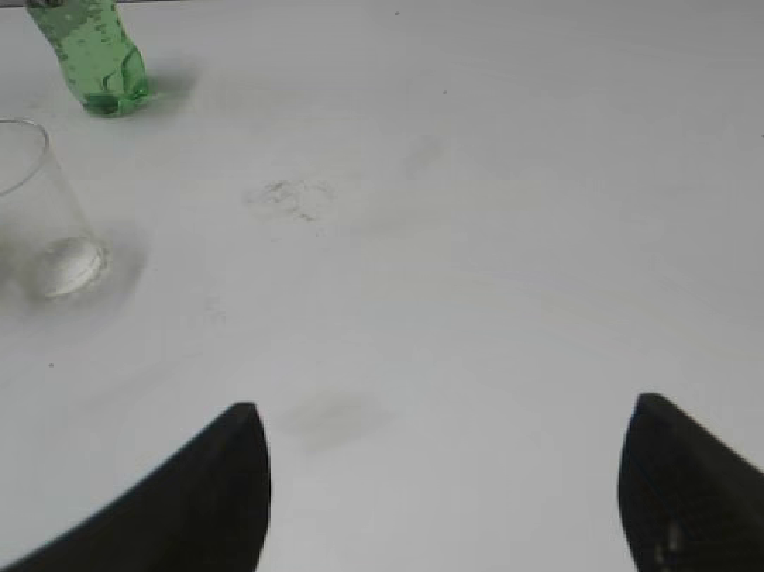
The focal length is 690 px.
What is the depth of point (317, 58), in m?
0.59
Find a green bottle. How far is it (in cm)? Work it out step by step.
Position in the image: (102, 62)
Edge pixels: (60, 65), (124, 31)
Span in the image = sqrt((124 - 60)^2 + (65 - 31)^2) = 72 px
Actual span: about 5.3 cm
Distance = focal length * actual span / span in the image = 690 * 5.3 / 72 = 50.8 cm
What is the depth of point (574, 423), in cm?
36.7
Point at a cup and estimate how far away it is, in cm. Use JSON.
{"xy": [51, 252], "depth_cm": 41.8}
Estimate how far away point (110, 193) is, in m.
0.50
